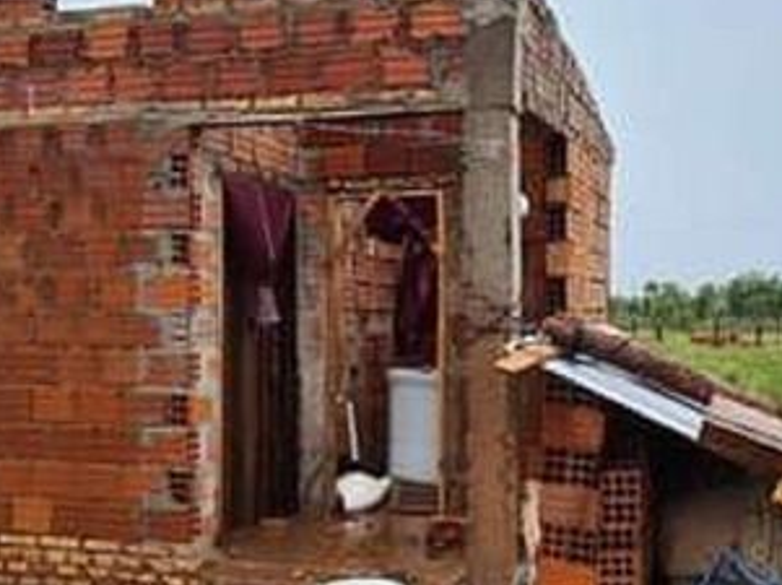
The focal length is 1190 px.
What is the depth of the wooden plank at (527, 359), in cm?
539.5
